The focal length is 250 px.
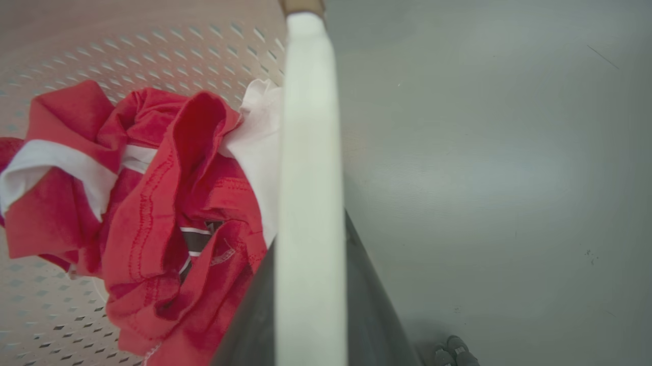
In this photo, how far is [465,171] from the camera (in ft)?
0.911

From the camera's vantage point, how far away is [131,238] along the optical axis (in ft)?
0.426

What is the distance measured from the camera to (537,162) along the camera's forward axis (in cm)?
27.0

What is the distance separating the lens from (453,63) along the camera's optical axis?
10.83 inches

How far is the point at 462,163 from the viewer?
27.8 centimetres

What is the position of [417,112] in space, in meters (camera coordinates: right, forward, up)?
(0.104, 0.283, 0.103)

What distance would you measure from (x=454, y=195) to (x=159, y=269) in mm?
279

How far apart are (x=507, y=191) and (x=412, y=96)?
14.9 centimetres

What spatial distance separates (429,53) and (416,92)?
1.80 inches

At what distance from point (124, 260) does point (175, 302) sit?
35mm

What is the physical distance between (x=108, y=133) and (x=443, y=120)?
309 millimetres

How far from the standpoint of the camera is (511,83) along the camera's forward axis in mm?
269

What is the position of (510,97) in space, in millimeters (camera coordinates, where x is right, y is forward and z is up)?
(203, 270, 115)

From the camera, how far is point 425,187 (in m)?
0.284

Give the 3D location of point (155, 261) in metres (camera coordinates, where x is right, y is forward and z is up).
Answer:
(-0.087, 0.127, -0.030)

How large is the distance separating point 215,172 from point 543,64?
0.356 meters

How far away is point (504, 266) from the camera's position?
27.6 cm

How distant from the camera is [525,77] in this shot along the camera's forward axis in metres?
0.268
